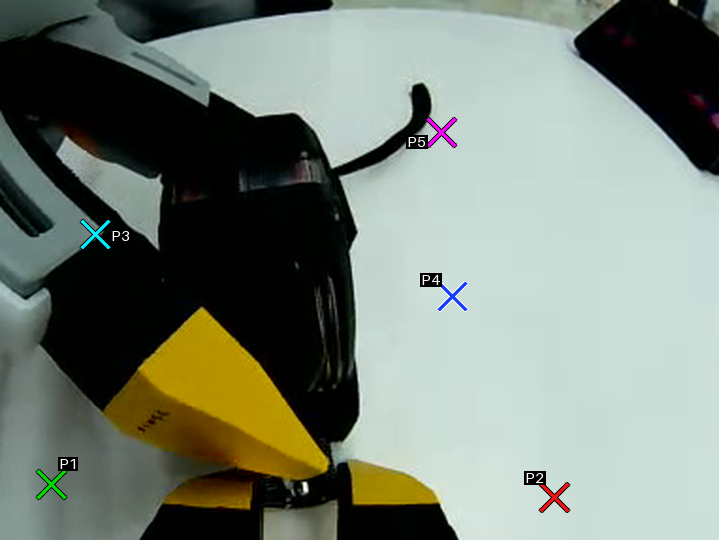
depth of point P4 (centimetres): 17.6
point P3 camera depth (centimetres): 6.8
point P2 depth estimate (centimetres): 12.4
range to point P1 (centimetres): 11.2
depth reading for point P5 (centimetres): 24.8
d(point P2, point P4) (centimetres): 9.9
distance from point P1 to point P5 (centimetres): 29.0
